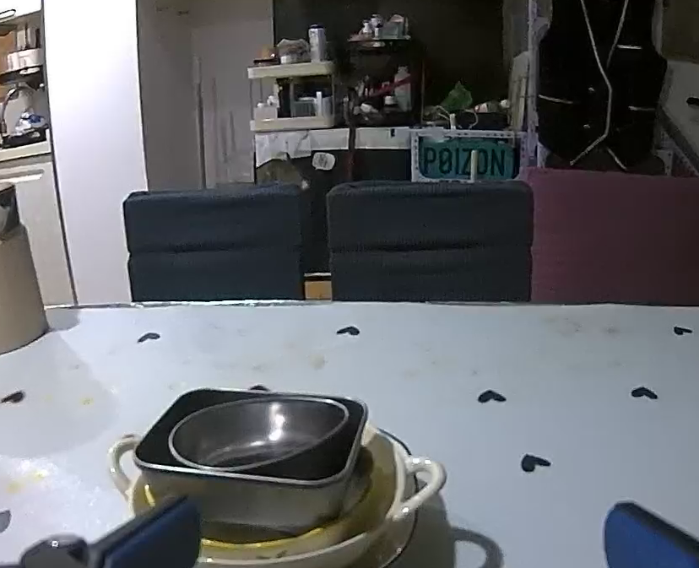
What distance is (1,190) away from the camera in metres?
0.765

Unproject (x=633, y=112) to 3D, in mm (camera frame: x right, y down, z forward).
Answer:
(983, -633, 2011)

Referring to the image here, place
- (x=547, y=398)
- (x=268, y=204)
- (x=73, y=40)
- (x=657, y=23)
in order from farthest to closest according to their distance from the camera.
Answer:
(x=73, y=40)
(x=657, y=23)
(x=268, y=204)
(x=547, y=398)

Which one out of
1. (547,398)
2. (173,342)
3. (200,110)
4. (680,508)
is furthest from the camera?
(200,110)

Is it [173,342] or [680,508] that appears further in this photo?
[173,342]

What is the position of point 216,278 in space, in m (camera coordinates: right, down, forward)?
(-0.273, -0.014, 1.274)

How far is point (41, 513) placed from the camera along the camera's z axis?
461mm

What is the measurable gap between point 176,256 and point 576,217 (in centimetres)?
134.3

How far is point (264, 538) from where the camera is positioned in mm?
347

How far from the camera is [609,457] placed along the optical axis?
0.499 metres

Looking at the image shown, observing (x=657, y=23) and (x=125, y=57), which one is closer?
(x=657, y=23)

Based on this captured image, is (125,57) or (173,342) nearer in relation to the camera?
(173,342)

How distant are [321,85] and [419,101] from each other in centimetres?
39.8

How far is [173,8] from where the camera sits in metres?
2.508

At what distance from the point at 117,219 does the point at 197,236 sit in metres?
1.437

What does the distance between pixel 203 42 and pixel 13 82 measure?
3.015 feet

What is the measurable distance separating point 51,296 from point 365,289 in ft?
6.982

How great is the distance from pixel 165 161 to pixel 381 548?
96.62 inches

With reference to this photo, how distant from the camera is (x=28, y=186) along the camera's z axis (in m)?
2.582

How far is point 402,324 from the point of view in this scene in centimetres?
79.6

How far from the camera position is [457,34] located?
8.121 feet

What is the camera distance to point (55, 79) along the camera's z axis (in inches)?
92.35

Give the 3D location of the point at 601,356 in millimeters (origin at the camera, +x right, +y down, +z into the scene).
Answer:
(290, 80, 682)
